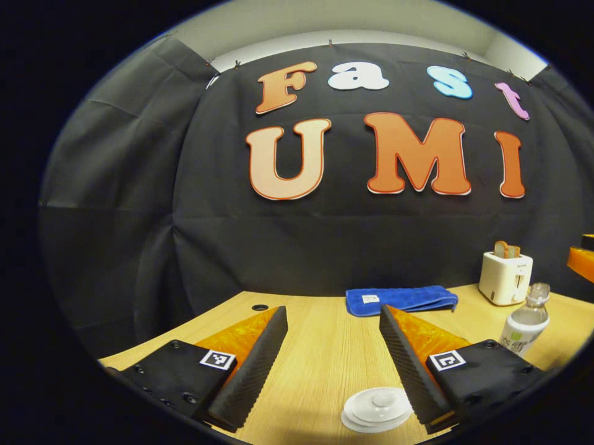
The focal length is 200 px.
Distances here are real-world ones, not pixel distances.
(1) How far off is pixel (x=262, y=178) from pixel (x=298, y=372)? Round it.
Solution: 67 cm
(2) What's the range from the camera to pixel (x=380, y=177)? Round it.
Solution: 59 cm
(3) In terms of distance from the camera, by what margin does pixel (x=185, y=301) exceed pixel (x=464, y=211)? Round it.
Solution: 21 cm
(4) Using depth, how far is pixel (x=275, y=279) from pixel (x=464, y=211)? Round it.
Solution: 75 cm
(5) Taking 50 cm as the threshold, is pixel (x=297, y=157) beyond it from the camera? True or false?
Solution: true
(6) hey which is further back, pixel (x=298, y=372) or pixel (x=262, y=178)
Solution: pixel (x=262, y=178)
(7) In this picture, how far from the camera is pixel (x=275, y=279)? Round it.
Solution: 71 cm
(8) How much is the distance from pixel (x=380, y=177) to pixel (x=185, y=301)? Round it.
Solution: 95 cm
